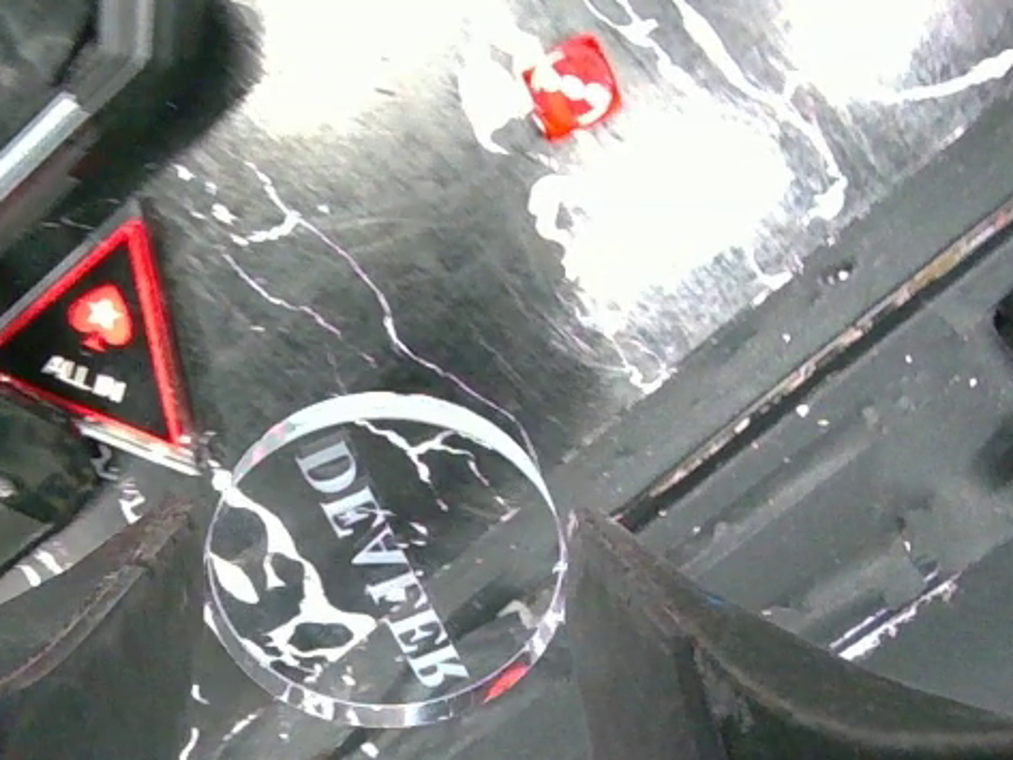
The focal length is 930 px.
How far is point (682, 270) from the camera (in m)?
0.220
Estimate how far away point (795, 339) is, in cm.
22.6
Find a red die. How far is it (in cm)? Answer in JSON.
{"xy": [570, 82], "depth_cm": 19.3}
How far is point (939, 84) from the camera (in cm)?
20.3
